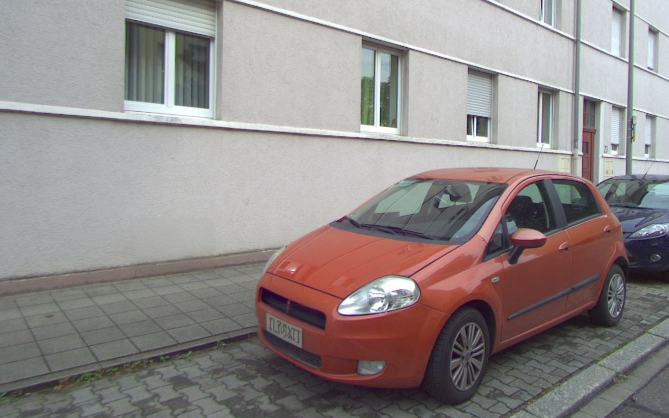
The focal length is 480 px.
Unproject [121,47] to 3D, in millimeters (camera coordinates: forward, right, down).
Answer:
(5799, -2667, -1941)

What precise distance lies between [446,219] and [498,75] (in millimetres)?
6751

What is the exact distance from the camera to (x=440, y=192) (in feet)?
16.7

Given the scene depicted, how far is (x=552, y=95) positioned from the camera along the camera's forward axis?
13.0m

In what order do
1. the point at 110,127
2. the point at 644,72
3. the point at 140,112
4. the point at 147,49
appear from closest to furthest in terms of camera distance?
the point at 110,127
the point at 140,112
the point at 147,49
the point at 644,72

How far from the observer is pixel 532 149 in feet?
37.7

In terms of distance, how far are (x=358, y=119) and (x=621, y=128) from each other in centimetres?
1190

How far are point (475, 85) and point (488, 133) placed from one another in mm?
1125

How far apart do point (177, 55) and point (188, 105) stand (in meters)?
0.66

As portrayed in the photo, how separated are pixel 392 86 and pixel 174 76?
417cm

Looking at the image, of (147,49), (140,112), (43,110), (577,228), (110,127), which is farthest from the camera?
(147,49)

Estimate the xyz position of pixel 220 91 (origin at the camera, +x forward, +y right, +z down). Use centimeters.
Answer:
(608, -147, -147)

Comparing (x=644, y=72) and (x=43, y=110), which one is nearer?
(x=43, y=110)

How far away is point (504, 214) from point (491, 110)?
25.1ft

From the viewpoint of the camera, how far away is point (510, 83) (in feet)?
35.1

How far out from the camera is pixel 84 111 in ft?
16.4

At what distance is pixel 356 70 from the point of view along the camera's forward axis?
7.54 metres

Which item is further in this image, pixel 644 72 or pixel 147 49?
pixel 644 72

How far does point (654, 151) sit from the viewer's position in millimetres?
17776

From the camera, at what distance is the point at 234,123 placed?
20.3 feet

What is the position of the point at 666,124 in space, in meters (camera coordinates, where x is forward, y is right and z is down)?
(18.10, 12.47, -3.07)

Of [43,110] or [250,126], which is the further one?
[250,126]

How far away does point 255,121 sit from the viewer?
642 centimetres
